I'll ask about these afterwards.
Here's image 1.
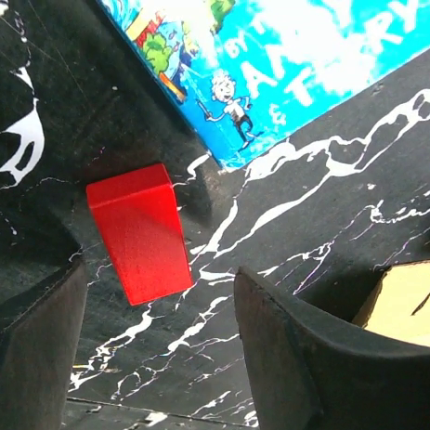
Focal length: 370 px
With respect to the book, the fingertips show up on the left side of the frame.
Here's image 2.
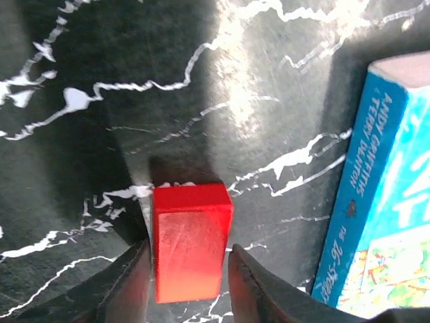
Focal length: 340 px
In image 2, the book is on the right.
